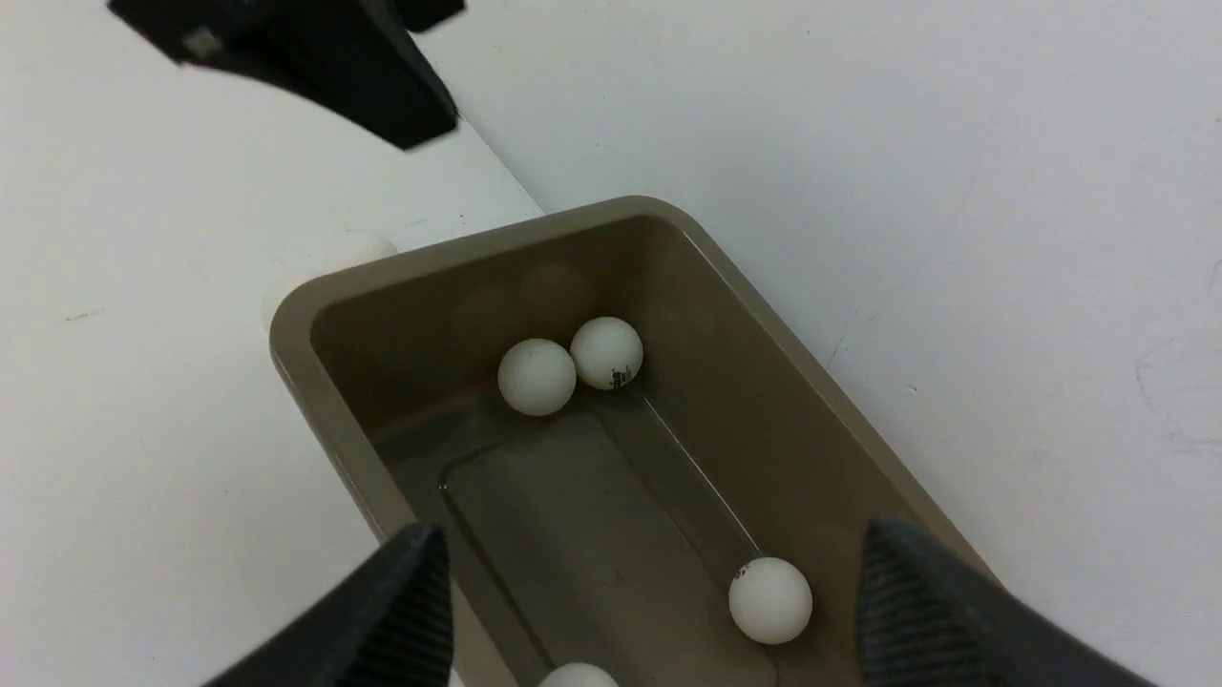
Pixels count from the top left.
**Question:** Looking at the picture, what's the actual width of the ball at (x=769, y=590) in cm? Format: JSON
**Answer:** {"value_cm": 3.9}

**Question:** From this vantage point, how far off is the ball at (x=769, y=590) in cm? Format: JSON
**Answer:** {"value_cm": 41.0}

